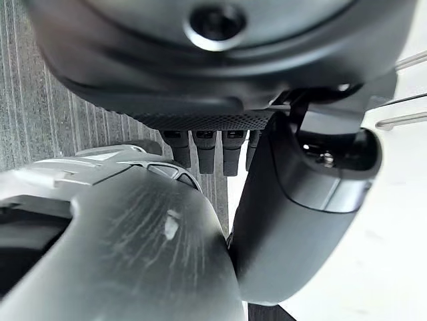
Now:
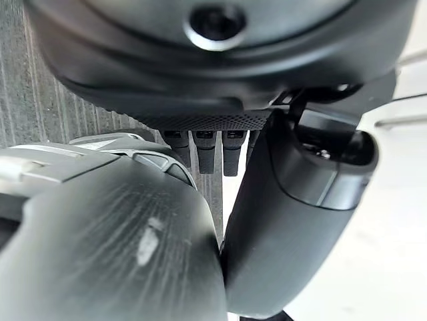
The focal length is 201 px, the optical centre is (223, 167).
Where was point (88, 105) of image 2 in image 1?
[100, 118]
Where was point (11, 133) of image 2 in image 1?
[25, 145]
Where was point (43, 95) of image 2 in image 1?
[57, 109]
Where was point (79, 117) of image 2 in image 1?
[91, 130]
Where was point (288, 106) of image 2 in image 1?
on the gripper
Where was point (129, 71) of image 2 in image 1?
on the gripper
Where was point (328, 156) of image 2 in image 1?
on the gripper
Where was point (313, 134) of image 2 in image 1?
on the gripper
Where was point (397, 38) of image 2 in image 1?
on the gripper
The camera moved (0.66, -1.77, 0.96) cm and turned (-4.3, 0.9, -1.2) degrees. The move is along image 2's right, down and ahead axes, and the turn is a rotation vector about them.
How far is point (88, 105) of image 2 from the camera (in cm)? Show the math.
In image 1: (100, 118)
Lens distortion: small
Without the rotation = (100, 118) rotated by (4.3, -0.9, 1.2) degrees = (94, 98)
Disparity in y = 98 - 105 = -7 px, too small to triangulate
Estimated depth ≈ 44.8 cm
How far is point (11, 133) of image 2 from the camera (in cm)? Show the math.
In image 1: (25, 145)
Lens distortion: small
Without the rotation = (25, 145) rotated by (4.3, -0.9, 1.2) degrees = (17, 125)
Disparity in y = 125 - 133 = -8 px, too small to triangulate
Estimated depth ≈ 41.2 cm
